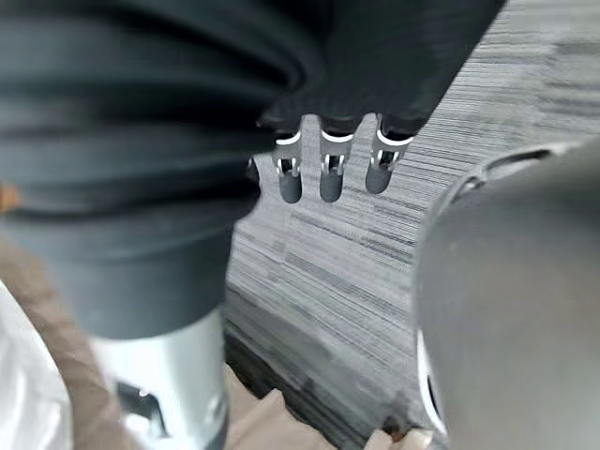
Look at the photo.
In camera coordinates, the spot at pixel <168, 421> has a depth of 0.068 m.
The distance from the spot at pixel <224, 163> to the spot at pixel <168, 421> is 0.062 m.
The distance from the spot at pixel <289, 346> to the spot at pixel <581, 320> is 0.814 m.
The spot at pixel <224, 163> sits 0.059 m from the camera.
